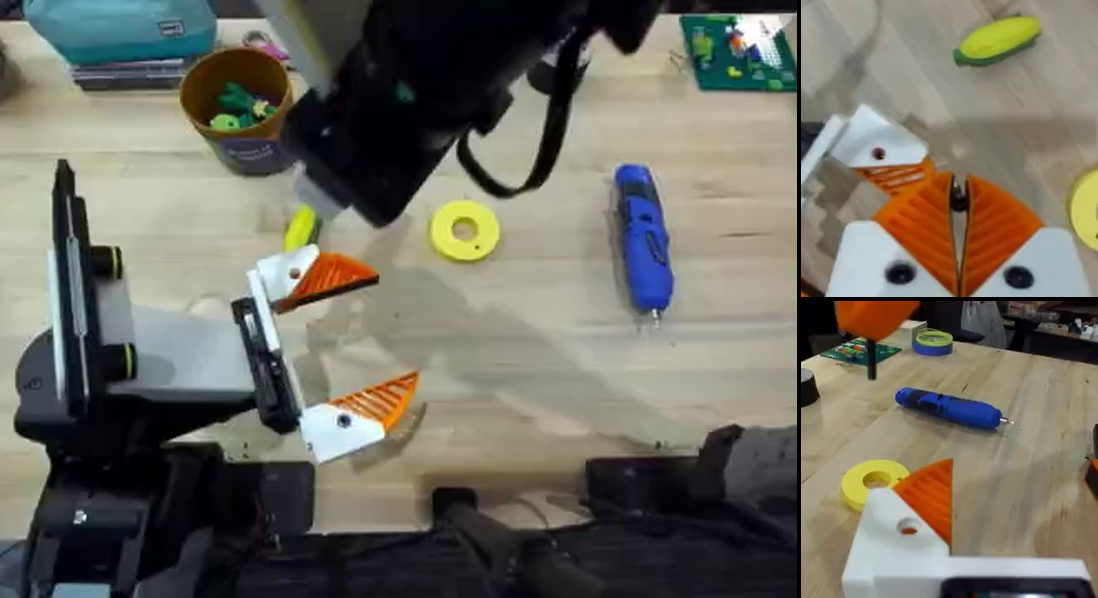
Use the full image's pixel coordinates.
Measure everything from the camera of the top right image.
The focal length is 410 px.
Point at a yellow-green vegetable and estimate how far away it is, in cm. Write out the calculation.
Pixel: (998, 39)
Endpoints: (953, 58), (1039, 24)
Size in the image = √((1039 - 953)² + (58 - 24)²) = 92 px
Actual size ≈ 9.1 cm
Depth = focal length · actual size / size in the image = 410 · 9.1 / 92 = 40.6 cm
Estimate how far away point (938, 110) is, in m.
0.439
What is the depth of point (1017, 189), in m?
0.443
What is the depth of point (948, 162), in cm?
44.3
